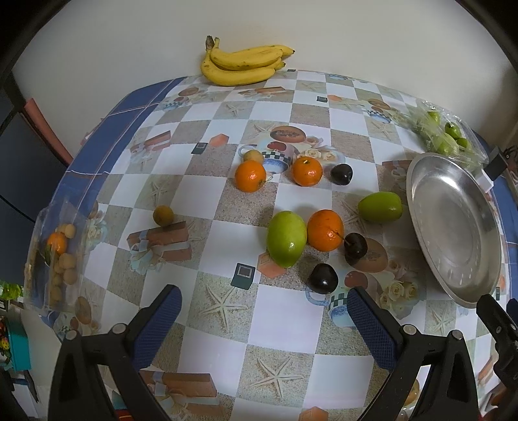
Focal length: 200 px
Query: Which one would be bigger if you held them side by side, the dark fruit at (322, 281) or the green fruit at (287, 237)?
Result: the green fruit
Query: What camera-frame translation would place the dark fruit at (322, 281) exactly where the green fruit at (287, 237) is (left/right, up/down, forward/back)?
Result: left by 3.3 cm, up by 4.0 cm, forward by 0.5 cm
